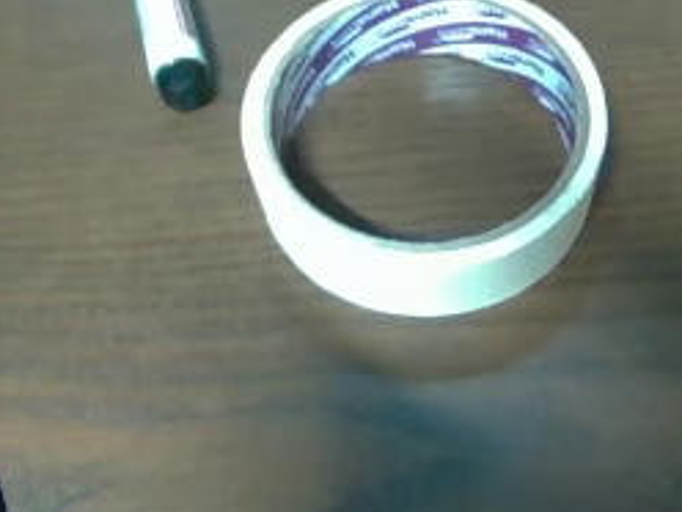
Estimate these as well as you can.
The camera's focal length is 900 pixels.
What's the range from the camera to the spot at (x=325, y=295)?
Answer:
22.1 centimeters
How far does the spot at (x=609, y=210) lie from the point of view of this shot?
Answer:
22.4 centimeters
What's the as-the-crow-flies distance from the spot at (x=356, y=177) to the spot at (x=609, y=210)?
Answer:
6.6 centimeters
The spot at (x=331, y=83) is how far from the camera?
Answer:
24.7 centimeters
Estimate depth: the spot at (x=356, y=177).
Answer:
23.6 centimeters
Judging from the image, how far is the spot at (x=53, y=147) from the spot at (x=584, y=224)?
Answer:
14.5 centimeters
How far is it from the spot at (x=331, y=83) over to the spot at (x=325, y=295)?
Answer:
6.3 centimeters
